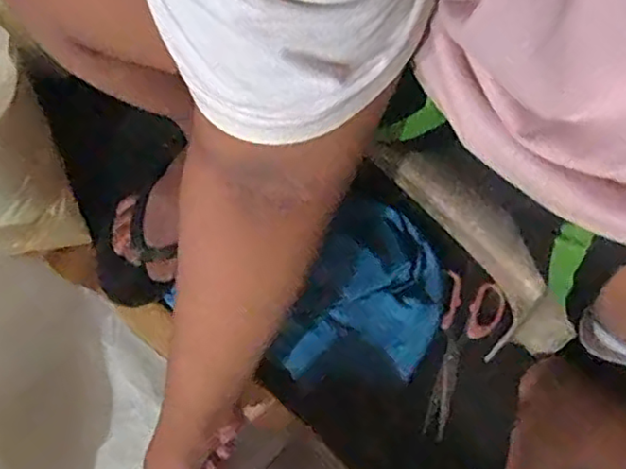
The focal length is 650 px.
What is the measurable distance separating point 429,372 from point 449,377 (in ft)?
0.076

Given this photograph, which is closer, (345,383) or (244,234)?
(244,234)

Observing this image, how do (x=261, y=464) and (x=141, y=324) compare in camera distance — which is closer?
(x=261, y=464)

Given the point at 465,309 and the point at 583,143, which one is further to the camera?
the point at 465,309

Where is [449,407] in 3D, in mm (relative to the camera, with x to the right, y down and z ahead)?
(153, 193, 721)

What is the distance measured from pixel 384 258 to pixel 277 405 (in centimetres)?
20.5

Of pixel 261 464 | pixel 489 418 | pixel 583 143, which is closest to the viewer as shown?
pixel 583 143

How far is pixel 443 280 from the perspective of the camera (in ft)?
2.459

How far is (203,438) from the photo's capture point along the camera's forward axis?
544 millimetres

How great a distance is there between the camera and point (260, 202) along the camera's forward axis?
42.4 centimetres

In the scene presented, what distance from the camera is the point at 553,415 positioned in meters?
0.623

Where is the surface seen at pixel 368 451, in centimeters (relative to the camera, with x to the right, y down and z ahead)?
(6.0, 23.6, 70.2)

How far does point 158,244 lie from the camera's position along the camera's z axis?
2.270 feet

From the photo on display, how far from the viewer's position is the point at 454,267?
75.7 centimetres

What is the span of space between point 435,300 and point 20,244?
465 millimetres

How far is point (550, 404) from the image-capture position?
2.098 ft

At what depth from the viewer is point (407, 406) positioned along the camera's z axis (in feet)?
2.364

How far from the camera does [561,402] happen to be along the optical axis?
63.2 cm

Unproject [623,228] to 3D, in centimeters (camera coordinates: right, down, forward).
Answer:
(15.9, -0.3, 33.1)

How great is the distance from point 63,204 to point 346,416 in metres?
0.397

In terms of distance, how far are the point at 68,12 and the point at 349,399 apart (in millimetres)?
504

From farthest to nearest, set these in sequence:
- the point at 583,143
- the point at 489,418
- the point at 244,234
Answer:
the point at 489,418, the point at 244,234, the point at 583,143

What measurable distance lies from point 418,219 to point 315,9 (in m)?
0.526
